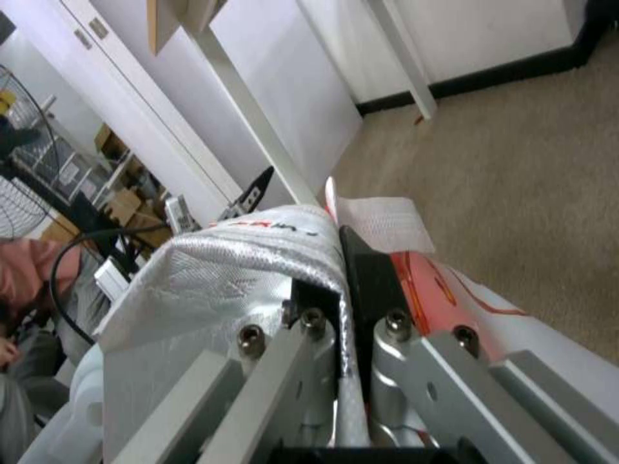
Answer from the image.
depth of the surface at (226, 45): 119.2 cm
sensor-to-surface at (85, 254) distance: 151.1 cm
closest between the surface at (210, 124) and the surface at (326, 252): The surface at (326, 252)
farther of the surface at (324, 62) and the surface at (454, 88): The surface at (324, 62)
